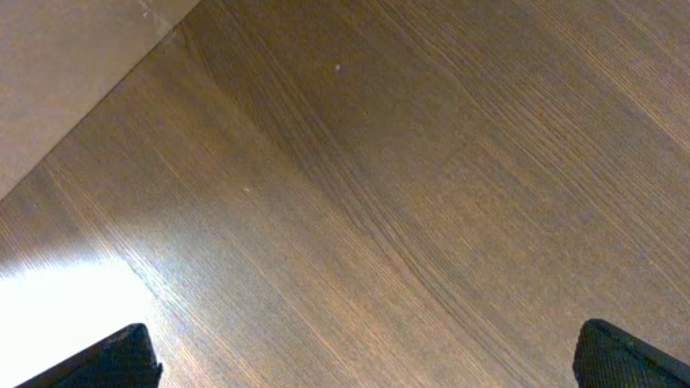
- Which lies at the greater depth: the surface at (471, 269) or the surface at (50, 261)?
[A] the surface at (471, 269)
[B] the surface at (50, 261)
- B
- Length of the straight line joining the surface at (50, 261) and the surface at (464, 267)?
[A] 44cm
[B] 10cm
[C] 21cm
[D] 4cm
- A
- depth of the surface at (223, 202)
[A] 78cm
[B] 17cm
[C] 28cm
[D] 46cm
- D
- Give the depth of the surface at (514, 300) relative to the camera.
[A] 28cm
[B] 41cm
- B
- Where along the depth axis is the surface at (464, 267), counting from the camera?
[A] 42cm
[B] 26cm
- A
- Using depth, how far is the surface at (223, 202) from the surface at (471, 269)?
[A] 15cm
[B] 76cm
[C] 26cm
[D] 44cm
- C
